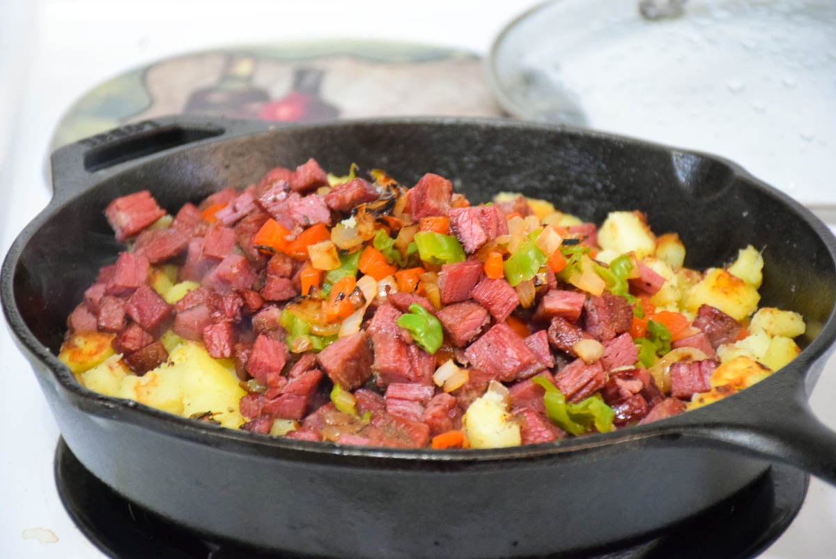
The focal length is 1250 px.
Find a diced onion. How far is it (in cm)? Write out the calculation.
Pixel: (360, 312)
Endpoints: (344, 337), (372, 277)
Size in the image = √((372 - 344)² + (337 - 277)²) = 66 px
Physical size ≈ 2.3 cm
Distance = focal length × physical size / size in the image = 1250 × 2.3 / 66 = 43.6 cm
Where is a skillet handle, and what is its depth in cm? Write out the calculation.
Pixel: (135, 148)
Endpoints: (51, 171), (269, 123)
Size in the image = √((269 - 51)² + (171 - 123)²) = 223 px
Physical size ≈ 9.6 cm
Distance = focal length × physical size / size in the image = 1250 × 9.6 / 223 = 53.8 cm
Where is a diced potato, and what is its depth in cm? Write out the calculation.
Pixel: (189, 385)
Endpoints: (124, 378), (244, 393)
Size in the image = √((244 - 124)² + (393 - 378)²) = 121 px
Physical size ≈ 4.3 cm
Distance = focal length × physical size / size in the image = 1250 × 4.3 / 121 = 44.4 cm
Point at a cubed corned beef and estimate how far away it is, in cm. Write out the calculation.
Pixel: (503, 354)
Endpoints: (471, 343), (543, 368)
Size in the image = √((543 - 471)² + (368 - 343)²) = 76 px
Physical size ≈ 2.6 cm
Distance = focal length × physical size / size in the image = 1250 × 2.6 / 76 = 42.8 cm
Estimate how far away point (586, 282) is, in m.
0.46
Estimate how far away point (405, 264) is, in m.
0.46
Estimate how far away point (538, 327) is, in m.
0.46
